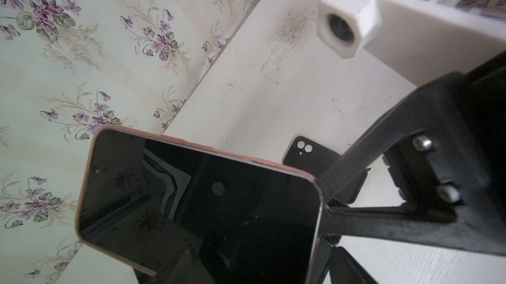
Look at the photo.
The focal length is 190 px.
How far does the black phone near x=172, y=195 sit to either side of the jaws? Tell me briefly.

5.2 cm to the left or so.

Given the gripper's current pointing direction, how far ahead of the fingertips is the black phone near x=172, y=195? Tell me briefly.

About 2.4 cm.

